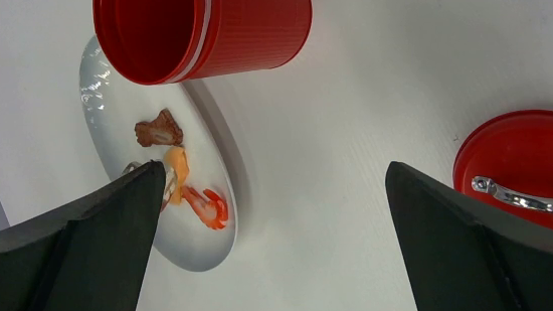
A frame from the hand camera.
Input: Which direction, left or right, do you sweep the orange shrimp to get it closer to the gripper, as the camera sees it?
Output: right
Input: Would a sideways shift to the camera's right take the gripper away from or toward the orange shrimp?
Output: away from
Input: From the viewpoint of someone looking back toward the camera, is the white oval plate at column 117, row 104 on their right or left?
Output: right
